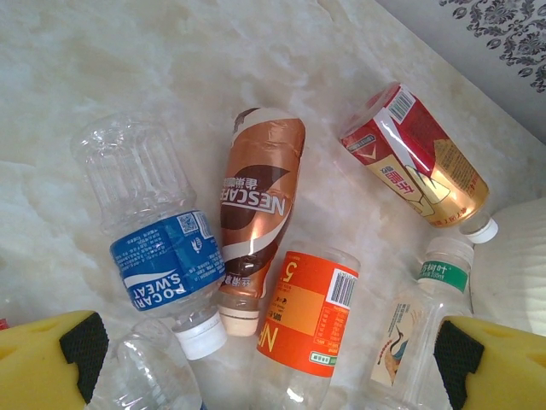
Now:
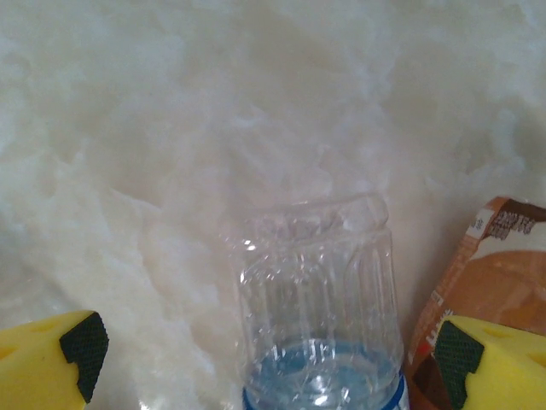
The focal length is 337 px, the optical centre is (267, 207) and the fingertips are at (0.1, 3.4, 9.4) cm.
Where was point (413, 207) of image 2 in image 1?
[204, 141]
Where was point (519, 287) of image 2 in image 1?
[250, 145]
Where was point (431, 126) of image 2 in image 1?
[202, 96]
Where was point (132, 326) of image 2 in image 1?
[28, 247]
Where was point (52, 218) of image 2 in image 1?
out of view
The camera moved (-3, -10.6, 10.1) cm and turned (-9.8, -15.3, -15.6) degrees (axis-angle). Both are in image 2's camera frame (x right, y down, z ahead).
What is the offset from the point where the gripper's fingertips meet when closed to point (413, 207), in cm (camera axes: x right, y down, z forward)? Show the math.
Match in image 1: (204, 141)
Lens distortion: small
With the camera's turn undone = (204, 141) rotated by (9.8, 15.3, 15.6) degrees = (322, 77)
Parallax in y = 77 - 207 = -130 px
Pixels from centre = 77 - 207 = -130 px
Depth = (focal length * move down - pixels from centre * move ahead) / parallax = (337 * (-10.6) - (-130) * 10.1) / (-130) = (-3572.2 - (-1313)) / (-130) = -2259.2 / (-130) = 17.4 cm
Right of the camera = (x - centre x) * depth / focal length = (413 - 267) * 17.4 / 337 = 7.5 cm
Down from the camera = (y - centre y) * depth / focal length = (207 - 207) * 17.4 / 337 = 0.0 cm
From the fingertips = (right, down, depth) - fingertips = (7.5, 0.0, 17.4) - (0.1, 3.4, 9.4) = (7.4, -3.4, 8.0) cm
Between the fingers? no
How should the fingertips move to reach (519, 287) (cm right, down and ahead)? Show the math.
Match in image 1: (250, 145)
Lens distortion: small
With the camera's turn undone = (250, 145) rotated by (9.8, 15.3, 15.6) degrees = (369, 91)
Parallax in y = 91 - 287 = -196 px
Pixels from centre = 91 - 207 = -116 px
Depth = (focal length * move down - pixels from centre * move ahead) / parallax = (337 * (-10.6) - (-116) * 10.1) / (-196) = (-3572.2 - (-1171.6)) / (-196) = -2400.6 / (-196) = 12.2 cm
Right of the camera ≈ 9.3 cm
Down from the camera ≈ 2.9 cm
From the fingertips = (right, down, depth) - fingertips = (9.3, 2.9, 12.2) - (0.1, 3.4, 9.4) = (9.2, -0.5, 2.8) cm
Between the fingers? no
